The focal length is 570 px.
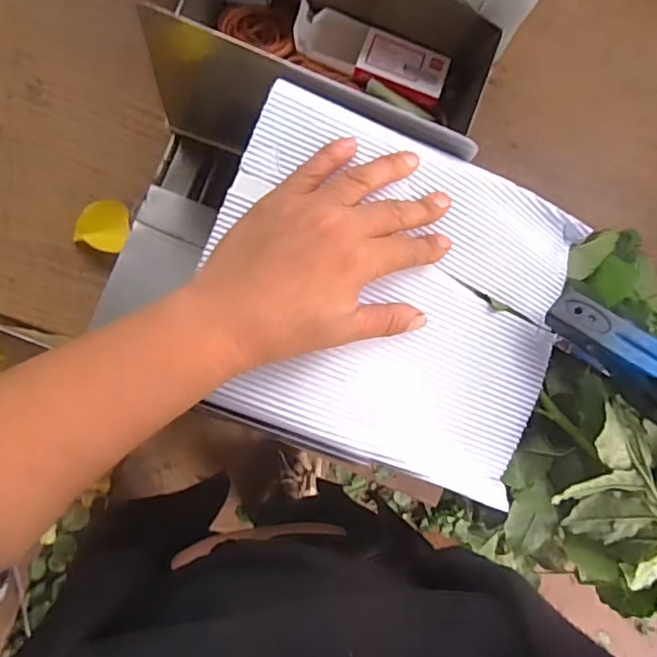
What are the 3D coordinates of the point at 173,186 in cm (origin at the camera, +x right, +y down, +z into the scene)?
(-12.0, -11.0, 44.4)

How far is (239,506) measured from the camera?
127.1cm

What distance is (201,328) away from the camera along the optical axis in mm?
248

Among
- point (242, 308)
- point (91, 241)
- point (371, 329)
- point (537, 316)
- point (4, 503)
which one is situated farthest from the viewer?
point (91, 241)

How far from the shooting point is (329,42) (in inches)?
17.46

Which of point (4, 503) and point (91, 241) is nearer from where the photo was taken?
point (4, 503)

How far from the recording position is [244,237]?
269mm

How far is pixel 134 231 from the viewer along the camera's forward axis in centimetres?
43.2

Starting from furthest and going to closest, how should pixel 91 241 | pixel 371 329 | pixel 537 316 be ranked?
pixel 91 241, pixel 537 316, pixel 371 329

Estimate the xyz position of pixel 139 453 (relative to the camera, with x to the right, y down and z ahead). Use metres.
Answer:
(-0.410, 0.272, 1.247)

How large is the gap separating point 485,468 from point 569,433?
0.06 meters

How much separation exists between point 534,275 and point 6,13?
45.1cm

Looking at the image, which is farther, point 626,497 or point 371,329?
point 626,497

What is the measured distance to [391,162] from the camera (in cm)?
29.6

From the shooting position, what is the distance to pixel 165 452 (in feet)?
4.13

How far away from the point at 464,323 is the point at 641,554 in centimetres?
18.3

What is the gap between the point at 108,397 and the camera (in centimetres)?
22.6

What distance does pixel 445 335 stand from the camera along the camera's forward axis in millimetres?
327

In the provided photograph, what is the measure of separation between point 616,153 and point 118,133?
1.396 feet

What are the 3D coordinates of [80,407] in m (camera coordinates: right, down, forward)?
(-0.095, 0.030, 0.221)

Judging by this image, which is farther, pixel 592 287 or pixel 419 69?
pixel 419 69

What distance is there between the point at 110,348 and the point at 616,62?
508 mm

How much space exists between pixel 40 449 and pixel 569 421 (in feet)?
0.93
